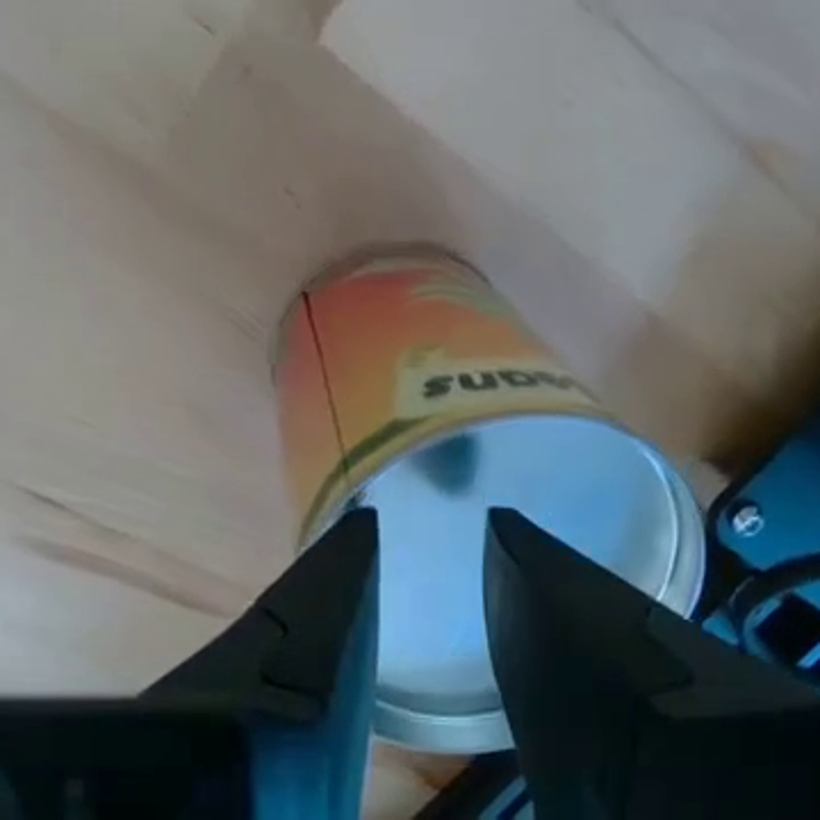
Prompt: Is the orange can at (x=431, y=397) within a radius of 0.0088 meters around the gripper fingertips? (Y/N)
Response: N

